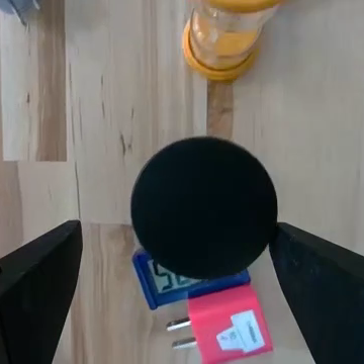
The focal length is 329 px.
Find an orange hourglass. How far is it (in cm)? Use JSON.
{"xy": [225, 36], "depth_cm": 13.7}
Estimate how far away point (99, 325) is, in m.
0.218
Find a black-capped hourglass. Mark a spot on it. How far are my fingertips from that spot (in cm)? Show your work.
Where the fingertips would meet: pixel (175, 242), depth ~ 11.0 cm
Black-capped hourglass: pixel (202, 206), depth ~ 10.1 cm
Forward = object depth - fingertip depth = 10.1 - 11.0 = -0.9 cm
Right of the fingertips ~ 0.8 cm
Down from the fingertips ~ -1.2 cm
Distance = sqrt(forward**2 + right**2 + down**2) = sqrt((-0.9)**2 + 0.8**2 + (-1.2)**2) = 1.7 cm
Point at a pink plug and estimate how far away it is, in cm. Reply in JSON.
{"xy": [225, 323], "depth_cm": 17.3}
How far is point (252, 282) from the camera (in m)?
0.201
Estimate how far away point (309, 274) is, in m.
0.085
